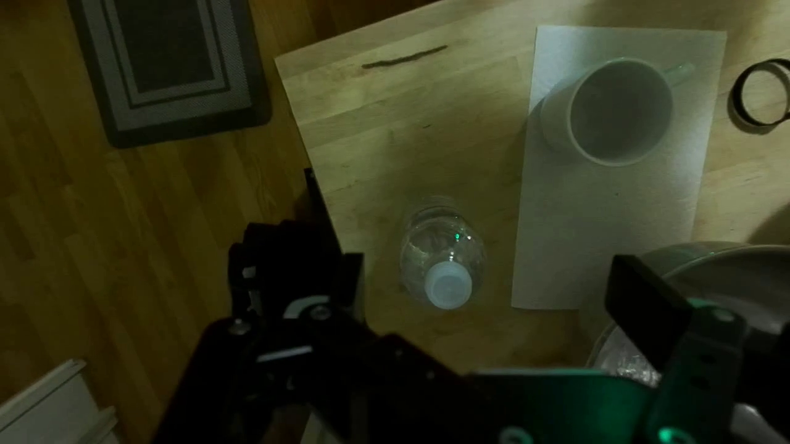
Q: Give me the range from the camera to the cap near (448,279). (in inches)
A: about 10.5 inches
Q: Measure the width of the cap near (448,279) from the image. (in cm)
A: about 2.8 centimeters
